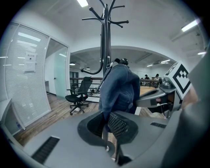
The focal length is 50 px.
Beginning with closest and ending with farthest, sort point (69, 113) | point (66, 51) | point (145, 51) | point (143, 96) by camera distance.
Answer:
point (143, 96) → point (69, 113) → point (145, 51) → point (66, 51)

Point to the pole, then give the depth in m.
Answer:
[105, 49], 0.204 m

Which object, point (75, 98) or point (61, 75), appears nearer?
point (75, 98)

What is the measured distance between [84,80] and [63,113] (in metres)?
1.282

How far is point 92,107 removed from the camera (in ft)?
5.229

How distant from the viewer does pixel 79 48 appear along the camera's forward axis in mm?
1678

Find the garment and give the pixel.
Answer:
(119, 88)

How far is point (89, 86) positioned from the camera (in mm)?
1503

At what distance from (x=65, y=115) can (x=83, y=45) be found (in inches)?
100.25

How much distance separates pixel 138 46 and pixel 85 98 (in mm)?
2514

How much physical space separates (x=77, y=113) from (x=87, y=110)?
0.309 m

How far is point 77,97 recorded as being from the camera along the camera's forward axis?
1.251m

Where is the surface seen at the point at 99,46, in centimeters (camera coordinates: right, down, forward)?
(-19.6, -136.3, 154.4)

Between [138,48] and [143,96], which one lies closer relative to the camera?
[143,96]

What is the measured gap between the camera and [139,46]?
1.281 m

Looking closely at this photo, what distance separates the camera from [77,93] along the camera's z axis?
3.856 ft

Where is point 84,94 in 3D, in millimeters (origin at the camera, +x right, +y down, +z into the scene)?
(-659, 355, 1478)

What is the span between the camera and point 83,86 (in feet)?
5.236

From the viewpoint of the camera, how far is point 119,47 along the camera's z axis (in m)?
1.493
